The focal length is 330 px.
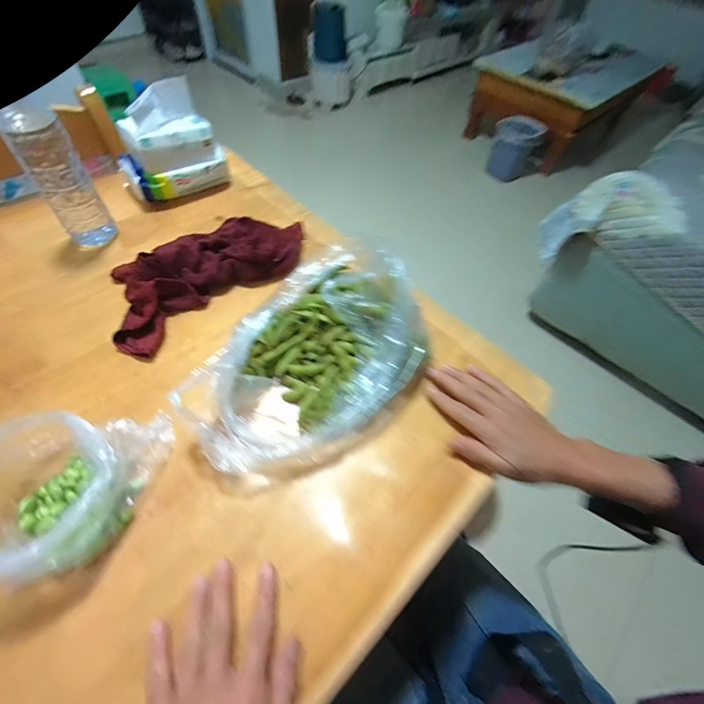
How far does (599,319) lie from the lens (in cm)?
127.9

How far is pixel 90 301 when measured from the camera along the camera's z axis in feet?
1.501

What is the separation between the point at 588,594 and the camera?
0.570 m

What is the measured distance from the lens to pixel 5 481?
0.275 metres

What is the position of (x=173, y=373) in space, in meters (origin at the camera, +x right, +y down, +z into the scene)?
(-0.213, 0.026, 0.397)

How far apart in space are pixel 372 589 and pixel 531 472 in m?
0.189

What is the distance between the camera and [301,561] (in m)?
0.301

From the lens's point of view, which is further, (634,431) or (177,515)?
(634,431)

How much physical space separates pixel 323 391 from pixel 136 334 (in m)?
0.252

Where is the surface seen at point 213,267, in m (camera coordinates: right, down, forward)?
(-0.191, -0.116, 0.459)

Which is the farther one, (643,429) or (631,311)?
(643,429)

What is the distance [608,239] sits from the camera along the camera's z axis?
1.104m

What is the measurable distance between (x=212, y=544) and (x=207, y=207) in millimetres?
534

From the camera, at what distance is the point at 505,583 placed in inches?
20.54

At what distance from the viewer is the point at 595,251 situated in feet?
3.754

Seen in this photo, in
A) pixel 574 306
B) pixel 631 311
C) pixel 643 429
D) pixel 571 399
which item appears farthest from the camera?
pixel 571 399

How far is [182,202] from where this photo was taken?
0.596 meters

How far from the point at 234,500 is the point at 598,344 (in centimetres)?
155.4

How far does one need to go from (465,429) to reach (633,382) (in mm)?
1495

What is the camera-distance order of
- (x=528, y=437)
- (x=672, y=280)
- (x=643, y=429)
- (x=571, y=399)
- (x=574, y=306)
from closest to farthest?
(x=528, y=437)
(x=672, y=280)
(x=574, y=306)
(x=643, y=429)
(x=571, y=399)

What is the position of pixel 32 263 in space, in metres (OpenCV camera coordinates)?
(-0.462, -0.128, 0.483)

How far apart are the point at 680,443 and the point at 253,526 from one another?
1811mm

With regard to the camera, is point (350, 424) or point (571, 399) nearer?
point (350, 424)
